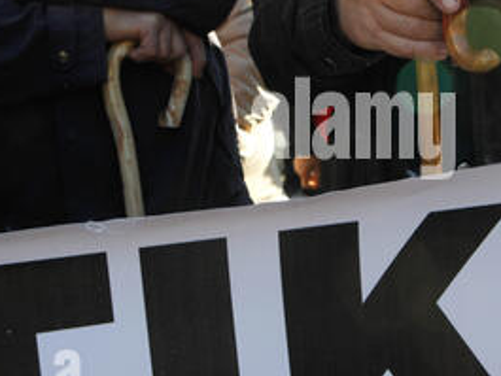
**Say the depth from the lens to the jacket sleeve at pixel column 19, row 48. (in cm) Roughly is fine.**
141 cm

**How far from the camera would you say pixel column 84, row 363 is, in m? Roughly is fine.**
1.17 m

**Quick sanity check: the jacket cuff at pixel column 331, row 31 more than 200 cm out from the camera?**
nope

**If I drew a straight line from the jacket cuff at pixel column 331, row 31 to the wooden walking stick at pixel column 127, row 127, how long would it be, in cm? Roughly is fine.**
29 cm

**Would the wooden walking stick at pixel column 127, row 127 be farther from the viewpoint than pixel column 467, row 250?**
yep

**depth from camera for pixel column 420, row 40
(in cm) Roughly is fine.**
119 cm

